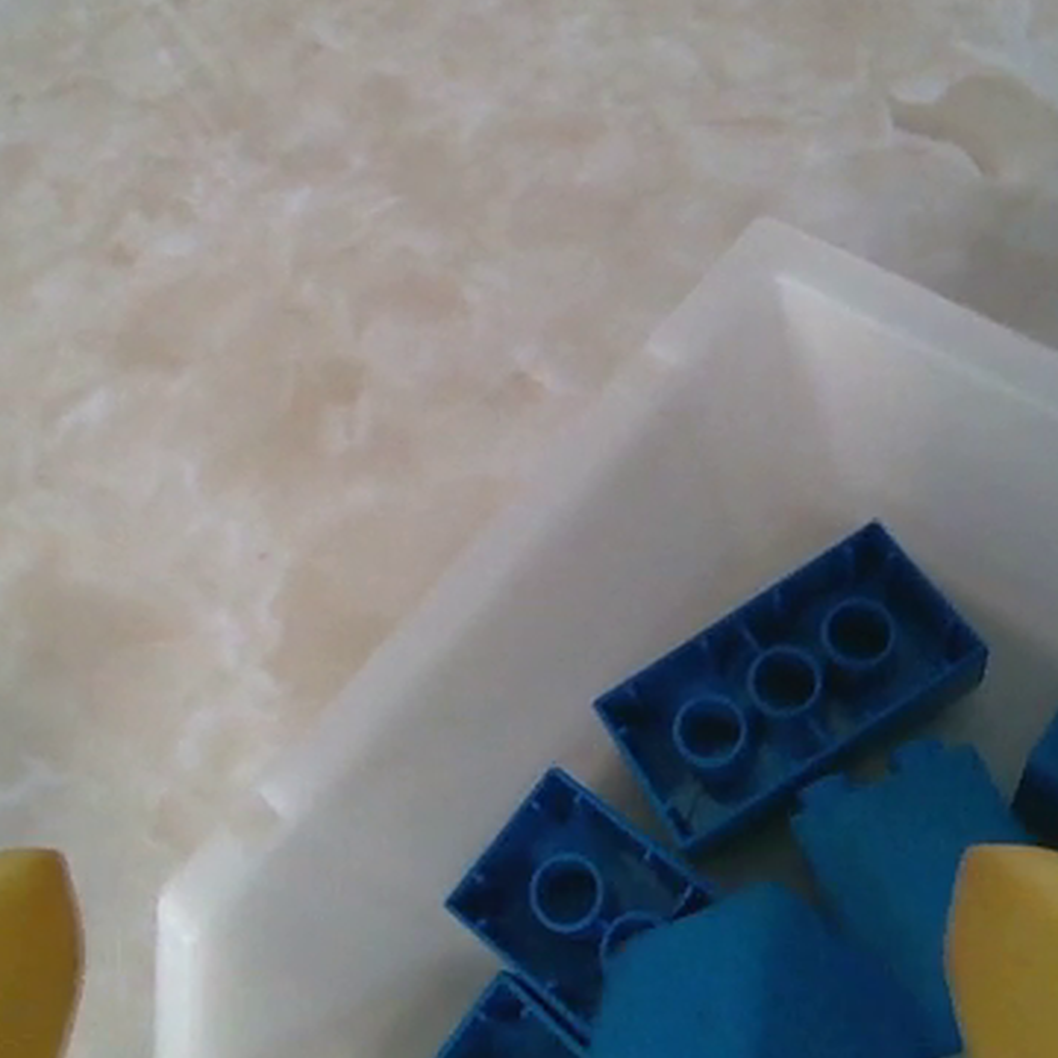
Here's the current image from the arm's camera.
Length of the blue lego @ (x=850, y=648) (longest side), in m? ~0.062 meters
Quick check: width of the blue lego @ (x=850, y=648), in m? ~0.033 meters
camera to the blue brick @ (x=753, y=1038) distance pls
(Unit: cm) ~14.5 centimeters
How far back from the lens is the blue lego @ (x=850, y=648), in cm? ~21.1 centimeters
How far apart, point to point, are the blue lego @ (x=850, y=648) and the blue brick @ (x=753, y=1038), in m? ~0.083 meters
